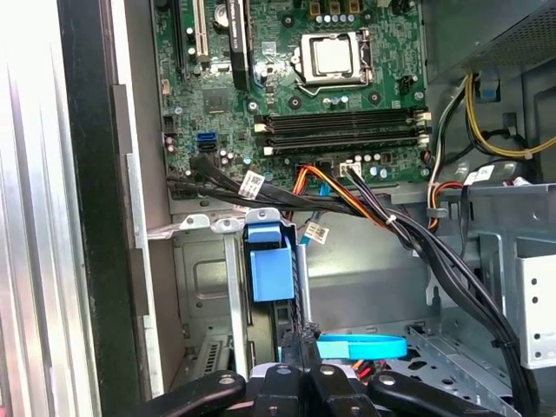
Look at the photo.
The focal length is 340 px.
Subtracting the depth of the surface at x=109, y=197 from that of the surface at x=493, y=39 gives 9.2 centimeters.
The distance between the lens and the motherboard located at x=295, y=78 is 31.3 centimeters.
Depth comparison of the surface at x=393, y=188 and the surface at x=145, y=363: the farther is the surface at x=393, y=188.
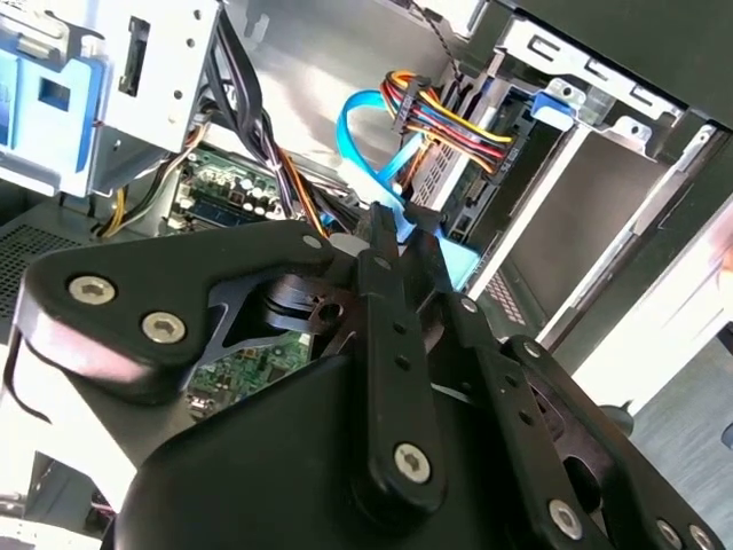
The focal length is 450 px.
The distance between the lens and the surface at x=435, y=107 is 18.9 centimeters.
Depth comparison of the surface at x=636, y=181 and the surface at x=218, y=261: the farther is the surface at x=636, y=181.
